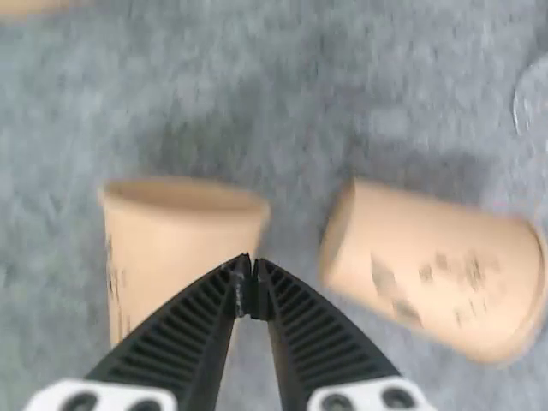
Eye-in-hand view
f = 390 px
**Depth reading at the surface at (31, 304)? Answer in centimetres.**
about 20.3 cm

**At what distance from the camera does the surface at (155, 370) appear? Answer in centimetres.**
about 8.3 cm

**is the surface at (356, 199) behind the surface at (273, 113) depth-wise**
no

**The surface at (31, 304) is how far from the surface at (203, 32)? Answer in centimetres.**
about 16.9 cm

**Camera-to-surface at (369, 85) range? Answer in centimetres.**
about 21.9 cm

